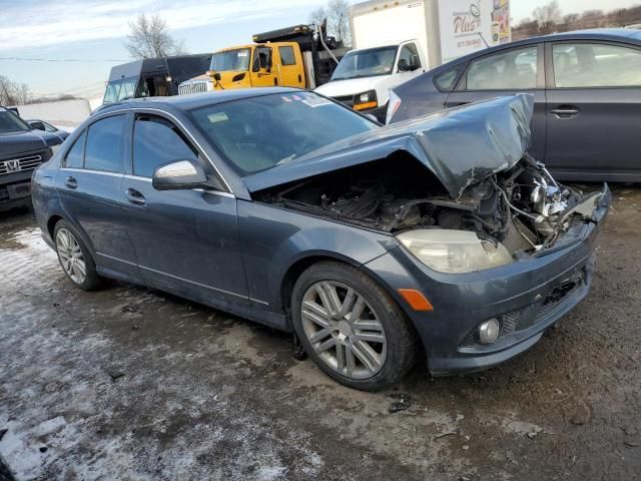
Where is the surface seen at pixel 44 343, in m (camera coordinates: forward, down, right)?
(4.11, 0.76, -2.05)

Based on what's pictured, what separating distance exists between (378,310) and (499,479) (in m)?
0.89

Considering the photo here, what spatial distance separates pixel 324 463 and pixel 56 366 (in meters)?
2.20

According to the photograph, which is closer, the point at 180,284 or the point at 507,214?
the point at 507,214

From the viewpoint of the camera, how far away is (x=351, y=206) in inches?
118

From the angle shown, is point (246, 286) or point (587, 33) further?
point (587, 33)

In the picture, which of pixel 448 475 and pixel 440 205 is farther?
pixel 440 205

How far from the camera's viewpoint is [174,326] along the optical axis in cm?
409

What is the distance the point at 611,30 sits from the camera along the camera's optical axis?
17.7 ft

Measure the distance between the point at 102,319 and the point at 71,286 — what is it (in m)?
1.14

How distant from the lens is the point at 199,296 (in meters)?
3.71

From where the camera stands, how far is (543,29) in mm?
40625

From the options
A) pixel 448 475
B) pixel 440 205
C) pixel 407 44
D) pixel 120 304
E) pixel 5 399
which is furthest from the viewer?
pixel 407 44

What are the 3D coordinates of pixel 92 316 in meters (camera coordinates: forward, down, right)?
(4.55, 0.62, -1.87)

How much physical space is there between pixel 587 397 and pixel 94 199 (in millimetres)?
3627

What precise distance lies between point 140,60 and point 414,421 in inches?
778

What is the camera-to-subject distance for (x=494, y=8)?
1368 centimetres

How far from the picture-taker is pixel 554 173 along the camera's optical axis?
5.39 m

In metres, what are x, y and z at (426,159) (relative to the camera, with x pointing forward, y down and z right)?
(2.58, -0.38, 0.49)

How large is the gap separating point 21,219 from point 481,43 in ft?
36.3

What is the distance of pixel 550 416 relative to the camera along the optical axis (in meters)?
2.54

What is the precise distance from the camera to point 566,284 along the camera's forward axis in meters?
2.88

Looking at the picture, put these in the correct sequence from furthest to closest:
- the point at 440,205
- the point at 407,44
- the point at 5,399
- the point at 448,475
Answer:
the point at 407,44 → the point at 5,399 → the point at 440,205 → the point at 448,475
